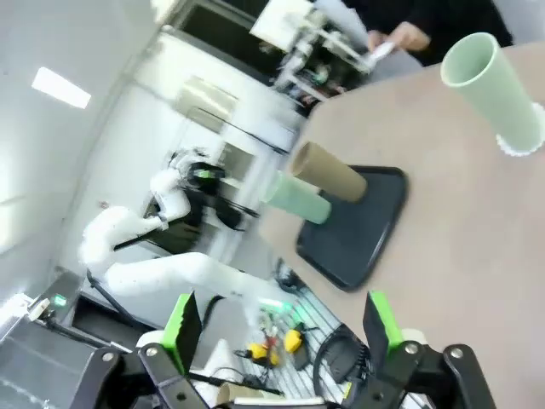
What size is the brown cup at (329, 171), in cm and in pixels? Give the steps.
True size ≈ 17.1 cm
Edge pixels: (296, 155), (365, 190)
Size in the image = sqrt((365 - 296)^2 + (190 - 155)^2) = 77 px
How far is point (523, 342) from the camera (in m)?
0.23
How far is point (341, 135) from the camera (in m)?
0.89
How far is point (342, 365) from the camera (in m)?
0.67
